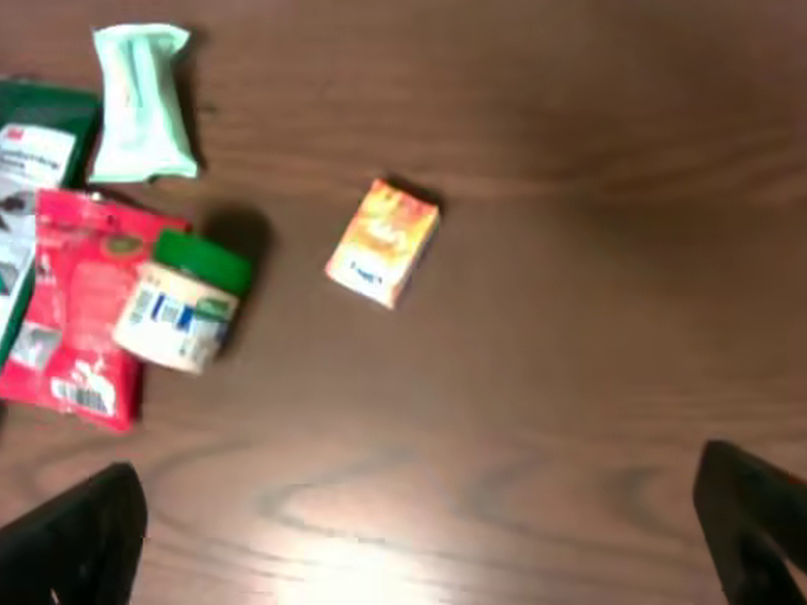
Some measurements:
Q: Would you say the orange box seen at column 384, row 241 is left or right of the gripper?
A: Confirmed: left.
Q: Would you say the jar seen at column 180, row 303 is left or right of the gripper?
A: Confirmed: left.
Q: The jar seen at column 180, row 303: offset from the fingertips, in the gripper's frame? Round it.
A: In the end effector's own frame, reaching the jar seen at column 180, row 303 takes a move of 6 in left, 3 in down and 9 in forward.
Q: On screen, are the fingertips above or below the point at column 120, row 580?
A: The fingertips appear above the point at column 120, row 580 in the picture.
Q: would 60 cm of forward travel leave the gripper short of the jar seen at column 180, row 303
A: no
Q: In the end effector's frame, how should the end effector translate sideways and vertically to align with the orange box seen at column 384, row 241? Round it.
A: Move the gripper 1 in left and 2 in down.
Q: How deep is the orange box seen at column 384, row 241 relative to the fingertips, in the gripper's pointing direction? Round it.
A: Still 11 in.
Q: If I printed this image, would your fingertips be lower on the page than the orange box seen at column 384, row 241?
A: Yes.
